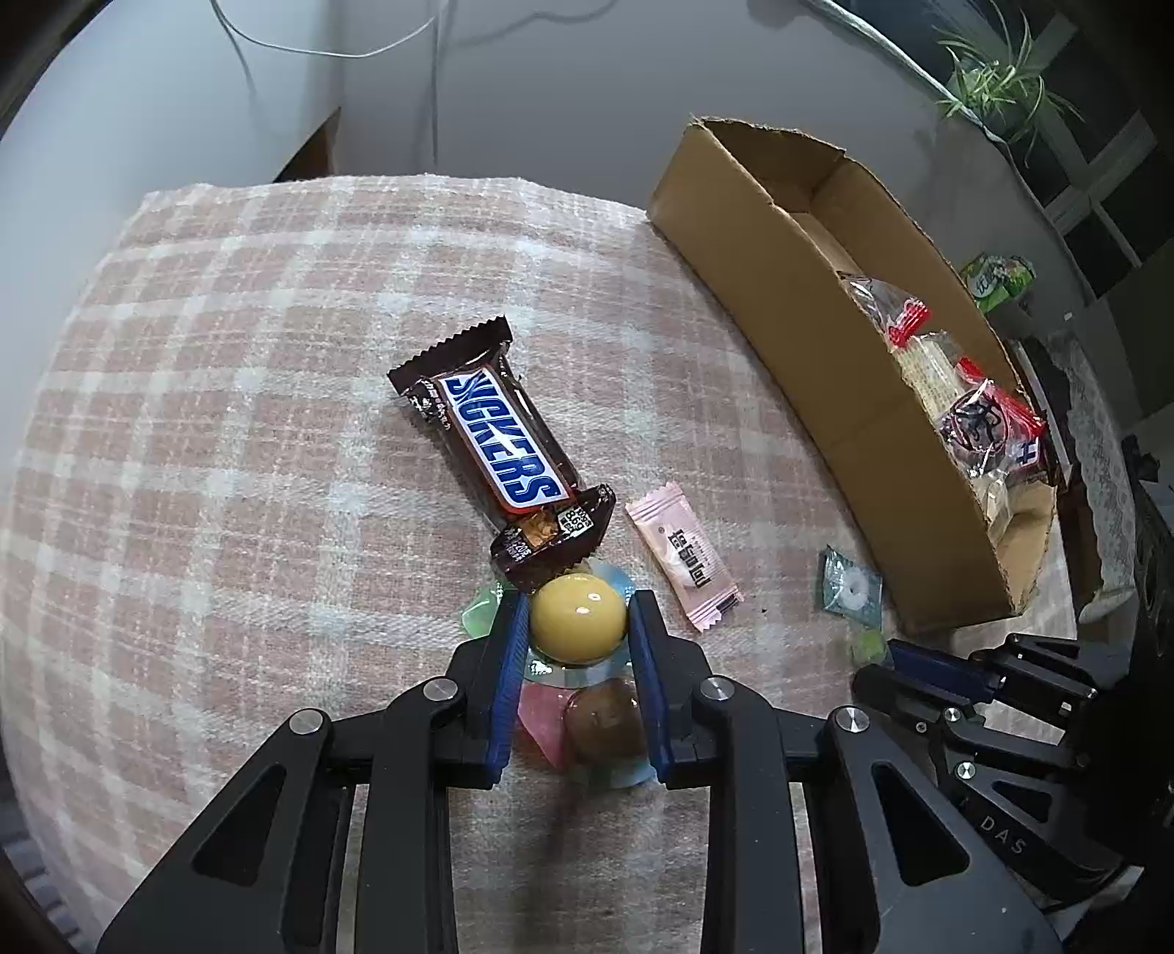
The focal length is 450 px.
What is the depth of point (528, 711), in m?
0.115
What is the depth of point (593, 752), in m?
0.111
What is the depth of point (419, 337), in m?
0.147
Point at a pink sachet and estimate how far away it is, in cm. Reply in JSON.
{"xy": [684, 556], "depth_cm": 14.1}
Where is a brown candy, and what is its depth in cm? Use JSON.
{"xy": [604, 723], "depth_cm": 11.0}
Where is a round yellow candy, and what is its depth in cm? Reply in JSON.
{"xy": [580, 618], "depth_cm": 11.5}
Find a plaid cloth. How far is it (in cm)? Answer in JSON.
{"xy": [221, 441], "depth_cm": 11.7}
